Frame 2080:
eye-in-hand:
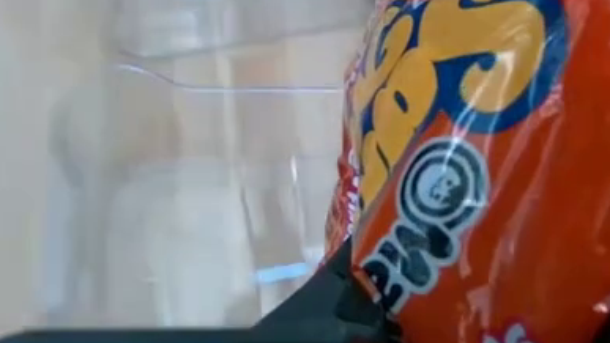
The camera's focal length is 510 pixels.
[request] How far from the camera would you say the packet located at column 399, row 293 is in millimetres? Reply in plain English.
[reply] Close to 70 mm.
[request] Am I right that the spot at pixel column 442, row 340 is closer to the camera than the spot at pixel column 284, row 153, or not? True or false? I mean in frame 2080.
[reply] True
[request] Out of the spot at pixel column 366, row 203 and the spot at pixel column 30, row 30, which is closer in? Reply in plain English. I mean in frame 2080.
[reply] The spot at pixel column 366, row 203 is closest.
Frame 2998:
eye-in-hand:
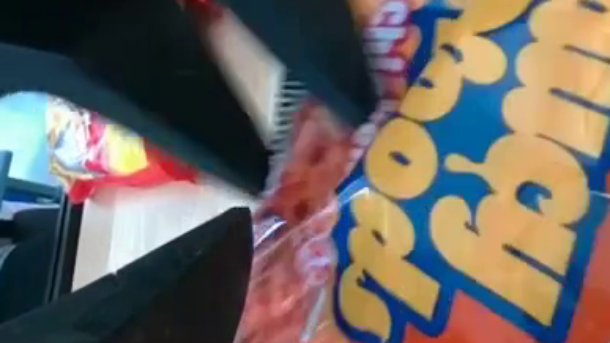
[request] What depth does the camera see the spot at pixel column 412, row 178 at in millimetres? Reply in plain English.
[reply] The spot at pixel column 412, row 178 sits about 80 mm away.
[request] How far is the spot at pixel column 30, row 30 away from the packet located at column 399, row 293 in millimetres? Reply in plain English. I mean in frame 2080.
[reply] Close to 398 mm.
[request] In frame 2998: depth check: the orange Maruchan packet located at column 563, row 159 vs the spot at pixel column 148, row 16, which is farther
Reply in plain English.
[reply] That's the spot at pixel column 148, row 16.
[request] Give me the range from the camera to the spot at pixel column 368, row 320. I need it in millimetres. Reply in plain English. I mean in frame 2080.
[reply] Roughly 61 mm.
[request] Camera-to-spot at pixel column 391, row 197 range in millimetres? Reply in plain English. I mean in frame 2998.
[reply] 82 mm from the camera.
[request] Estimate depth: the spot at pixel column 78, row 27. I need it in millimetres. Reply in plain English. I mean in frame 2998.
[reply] About 108 mm.
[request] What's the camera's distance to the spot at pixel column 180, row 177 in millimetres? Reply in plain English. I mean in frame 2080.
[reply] It's 365 mm away.
